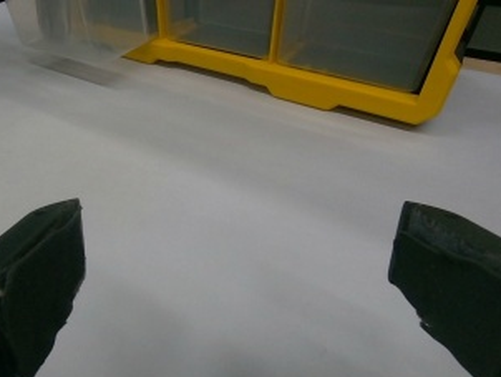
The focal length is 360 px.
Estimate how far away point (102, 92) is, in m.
0.34
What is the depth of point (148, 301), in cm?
17.3
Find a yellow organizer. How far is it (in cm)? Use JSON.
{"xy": [357, 53], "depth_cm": 27.4}
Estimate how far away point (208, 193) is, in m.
0.23
